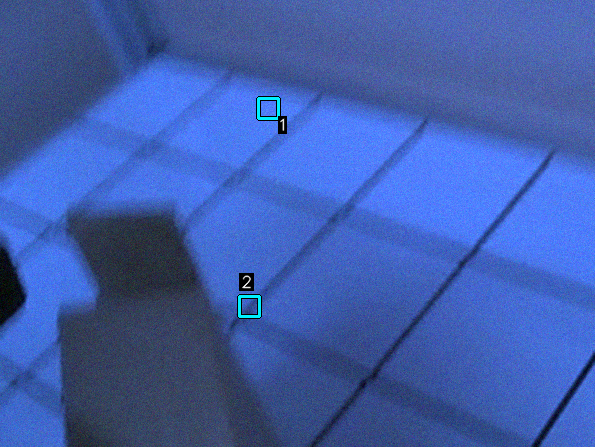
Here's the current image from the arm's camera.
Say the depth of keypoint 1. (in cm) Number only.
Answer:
68.4
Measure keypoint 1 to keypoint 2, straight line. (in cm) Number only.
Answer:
21.1
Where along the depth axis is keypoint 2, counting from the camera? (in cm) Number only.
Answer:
52.4
